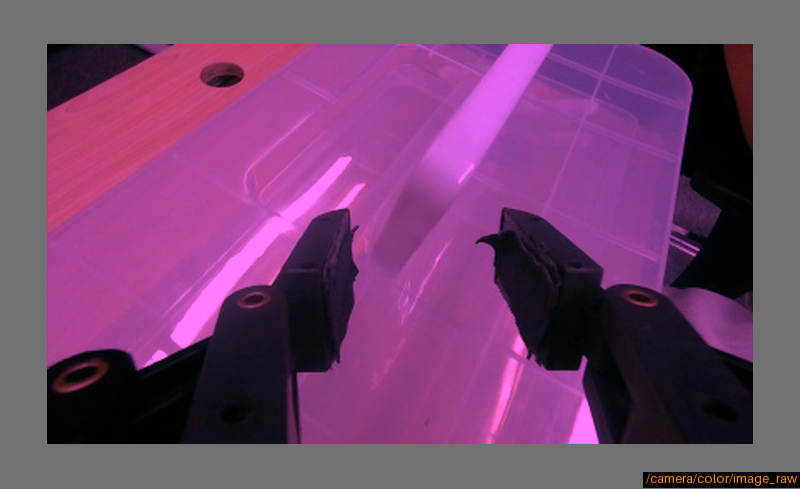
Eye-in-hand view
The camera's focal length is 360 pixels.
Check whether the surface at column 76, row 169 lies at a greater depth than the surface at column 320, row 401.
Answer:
Yes
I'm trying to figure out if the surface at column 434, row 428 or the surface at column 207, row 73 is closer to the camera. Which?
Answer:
The surface at column 434, row 428
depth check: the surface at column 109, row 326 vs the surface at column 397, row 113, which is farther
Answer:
The surface at column 397, row 113
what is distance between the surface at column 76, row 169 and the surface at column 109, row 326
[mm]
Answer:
Approximately 176mm
